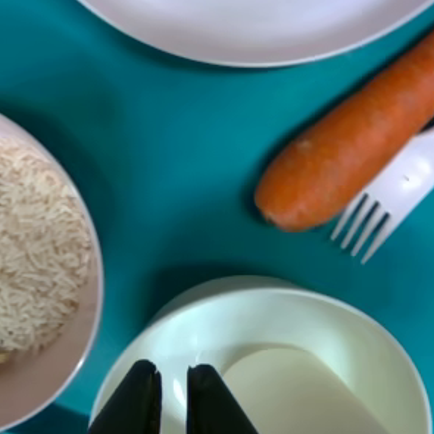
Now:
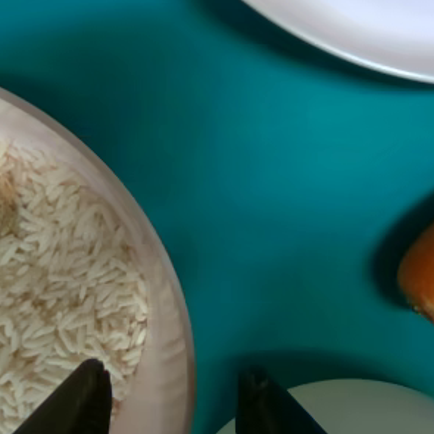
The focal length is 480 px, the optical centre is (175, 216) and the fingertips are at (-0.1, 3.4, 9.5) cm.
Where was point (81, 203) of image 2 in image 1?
[37, 170]
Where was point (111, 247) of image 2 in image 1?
[60, 198]
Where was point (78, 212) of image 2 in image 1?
[36, 176]
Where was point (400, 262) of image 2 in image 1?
[255, 189]
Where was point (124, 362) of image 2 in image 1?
[77, 275]
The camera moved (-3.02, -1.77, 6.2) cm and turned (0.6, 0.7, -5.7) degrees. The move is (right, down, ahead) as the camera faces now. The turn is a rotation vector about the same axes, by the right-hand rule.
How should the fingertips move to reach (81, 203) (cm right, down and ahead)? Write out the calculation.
Same point in image 1: (37, 170)
Lens distortion: small
Corrected for the turn = (37, 170) rotated by (-0.6, -0.7, 5.7) degrees = (36, 161)
Disparity in x = 36 - 81 = -45 px
Pixels from centre = 36 - 175 = -139 px
Depth = (focal length * move right - pixels from centre * move ahead) / disparity = (480 * (-3.02) - (-139) * 6.2) / (-45) = (-1449.6 - (-861.8)) / (-45) = -587.8 / (-45) = 13.1 cm
Right of the camera = (x - centre x) * depth / focal length = (81 - 175) * 13.1 / 480 = -2.6 cm
Down from the camera = (y - centre y) * depth / focal length = (203 - 216) * 13.1 / 480 = -0.4 cm
From the fingertips = (right, down, depth) - fingertips = (-2.6, -0.4, 13.1) - (-0.1, 3.4, 9.5) = (-2.5, -3.8, 3.6) cm
Would the fingertips close on that exact spot? no
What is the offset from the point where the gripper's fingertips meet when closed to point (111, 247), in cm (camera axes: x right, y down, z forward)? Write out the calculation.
Same point in image 1: (60, 198)
Lens distortion: small
Corrected for the turn = (60, 198) rotated by (-0.6, -0.7, 5.7) degrees = (56, 191)
Disparity in y = 191 - 247 = -56 px
Pixels from centre = 191 - 216 = -25 px
Depth = (focal length * move down - pixels from centre * move ahead) / disparity = (480 * (-1.77) - (-25) * 6.2) / (-56) = (-849.6 - (-155)) / (-56) = -694.6 / (-56) = 12.4 cm
Right of the camera = (x - centre x) * depth / focal length = (111 - 175) * 12.4 / 480 = -1.7 cm
Down from the camera = (y - centre y) * depth / focal length = (247 - 216) * 12.4 / 480 = 0.8 cm
From the fingertips = (right, down, depth) - fingertips = (-1.7, 0.8, 12.4) - (-0.1, 3.4, 9.5) = (-1.6, -2.6, 2.9) cm
Would the fingertips close on that exact spot? no
